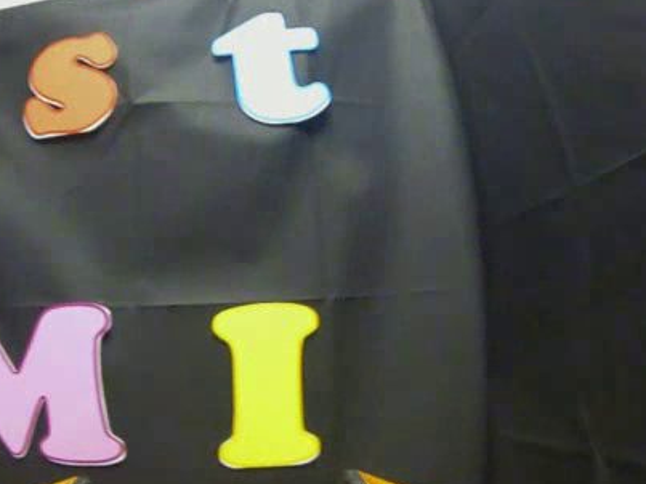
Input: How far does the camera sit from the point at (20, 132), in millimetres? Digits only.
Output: 887
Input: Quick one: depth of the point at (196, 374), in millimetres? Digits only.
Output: 793
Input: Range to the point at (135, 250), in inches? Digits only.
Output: 33.1
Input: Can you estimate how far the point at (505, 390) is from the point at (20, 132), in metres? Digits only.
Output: 1.070
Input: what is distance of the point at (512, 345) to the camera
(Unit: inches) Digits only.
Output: 32.1
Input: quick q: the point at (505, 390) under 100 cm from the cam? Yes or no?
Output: yes
